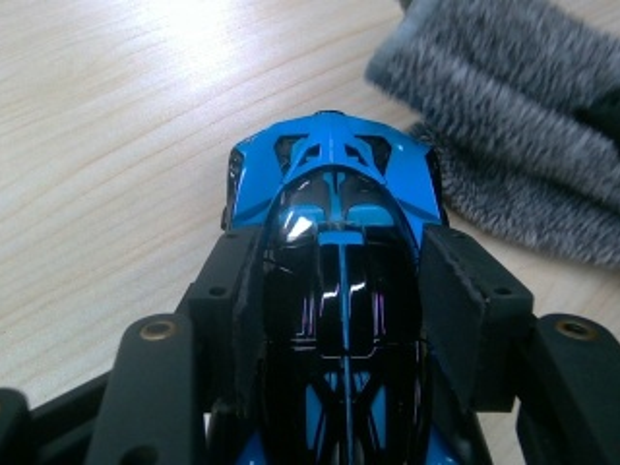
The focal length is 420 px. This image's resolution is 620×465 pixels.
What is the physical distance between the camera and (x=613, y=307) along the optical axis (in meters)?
0.138

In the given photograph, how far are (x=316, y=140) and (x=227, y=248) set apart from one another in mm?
57

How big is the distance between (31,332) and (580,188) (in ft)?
0.586

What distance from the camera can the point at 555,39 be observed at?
0.389 ft

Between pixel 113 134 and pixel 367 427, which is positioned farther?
pixel 113 134

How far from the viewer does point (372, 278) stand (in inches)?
3.50

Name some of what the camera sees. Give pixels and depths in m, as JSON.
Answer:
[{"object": "blue toy car", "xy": [332, 185], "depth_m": 0.115}]

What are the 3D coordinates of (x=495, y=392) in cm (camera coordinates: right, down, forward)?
(3.2, 2.8, 7.3)

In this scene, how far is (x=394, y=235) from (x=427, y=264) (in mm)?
12

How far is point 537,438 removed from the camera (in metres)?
0.064

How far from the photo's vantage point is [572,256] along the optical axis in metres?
0.144

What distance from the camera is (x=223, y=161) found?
0.526 ft

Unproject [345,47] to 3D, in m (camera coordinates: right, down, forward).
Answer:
(0.016, -0.085, 0.193)

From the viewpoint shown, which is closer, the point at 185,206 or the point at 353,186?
the point at 353,186

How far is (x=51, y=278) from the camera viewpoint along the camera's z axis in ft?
0.447

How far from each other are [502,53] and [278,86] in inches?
3.58

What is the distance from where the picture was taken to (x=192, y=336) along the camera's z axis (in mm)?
66
